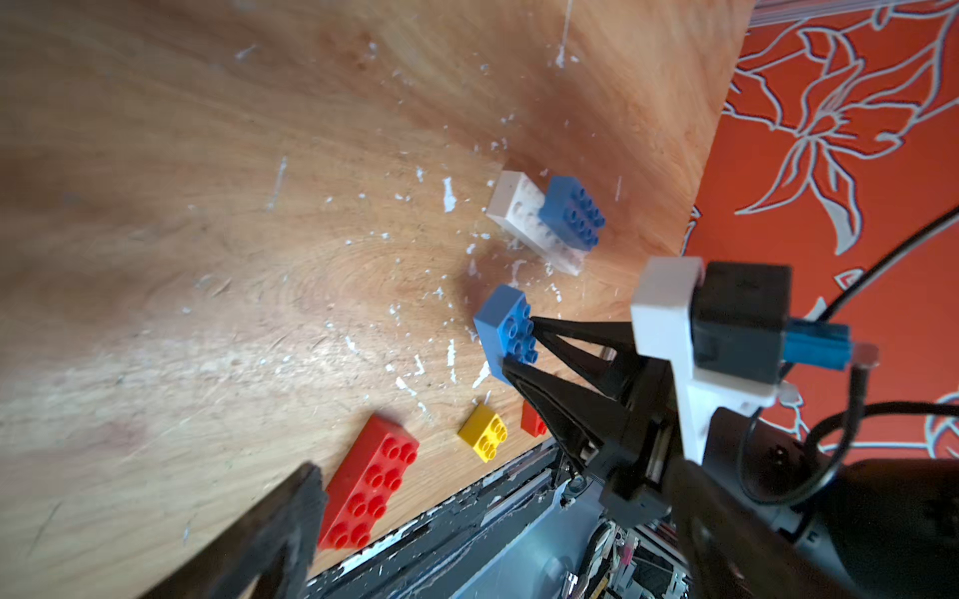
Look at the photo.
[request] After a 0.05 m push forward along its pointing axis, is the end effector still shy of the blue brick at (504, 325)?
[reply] yes
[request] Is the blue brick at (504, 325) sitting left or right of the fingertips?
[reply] right
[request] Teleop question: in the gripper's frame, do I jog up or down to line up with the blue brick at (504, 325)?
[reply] down
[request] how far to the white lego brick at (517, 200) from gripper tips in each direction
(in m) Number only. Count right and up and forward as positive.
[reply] (0.022, 0.036, 0.163)
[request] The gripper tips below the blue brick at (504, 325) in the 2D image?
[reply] yes
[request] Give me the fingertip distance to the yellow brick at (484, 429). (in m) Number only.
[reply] 0.179
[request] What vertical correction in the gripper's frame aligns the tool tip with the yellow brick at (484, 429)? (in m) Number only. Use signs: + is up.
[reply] -0.125
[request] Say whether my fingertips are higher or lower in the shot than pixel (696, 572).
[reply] higher
